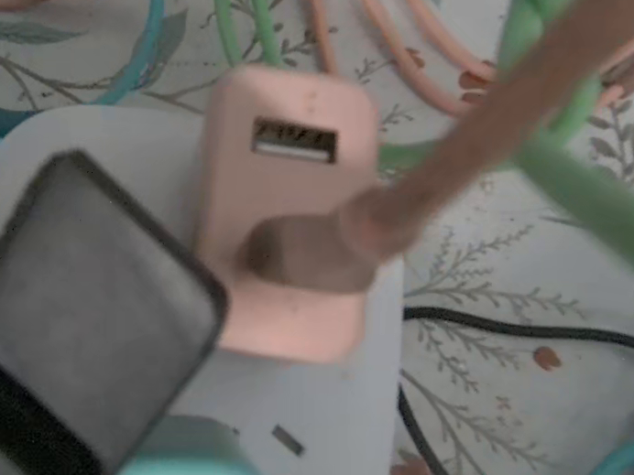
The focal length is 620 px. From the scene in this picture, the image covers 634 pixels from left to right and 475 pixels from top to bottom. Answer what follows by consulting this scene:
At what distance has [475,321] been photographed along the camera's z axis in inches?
6.97

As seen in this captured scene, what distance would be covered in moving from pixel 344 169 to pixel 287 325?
0.02m

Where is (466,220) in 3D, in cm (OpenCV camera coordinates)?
(3.8, -0.4, 18.2)

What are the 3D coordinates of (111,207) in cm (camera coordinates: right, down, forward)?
(-1.8, -0.2, 5.0)

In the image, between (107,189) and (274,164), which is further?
(274,164)

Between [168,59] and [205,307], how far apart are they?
131 mm

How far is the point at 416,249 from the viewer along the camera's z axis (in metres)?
0.18

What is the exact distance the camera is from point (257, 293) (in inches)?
3.47

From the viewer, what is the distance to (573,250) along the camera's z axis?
18.9 centimetres

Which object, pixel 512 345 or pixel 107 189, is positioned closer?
pixel 107 189

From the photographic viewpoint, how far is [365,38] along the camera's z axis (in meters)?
0.18

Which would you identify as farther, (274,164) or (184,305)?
(274,164)

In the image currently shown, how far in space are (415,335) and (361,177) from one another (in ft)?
0.29

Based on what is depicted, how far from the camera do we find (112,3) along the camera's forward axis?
16.6cm

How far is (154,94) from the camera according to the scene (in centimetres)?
16.5

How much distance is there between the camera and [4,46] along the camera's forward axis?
15.6 cm

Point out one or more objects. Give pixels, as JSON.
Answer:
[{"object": "white rounded plastic socket block", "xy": [330, 419]}]
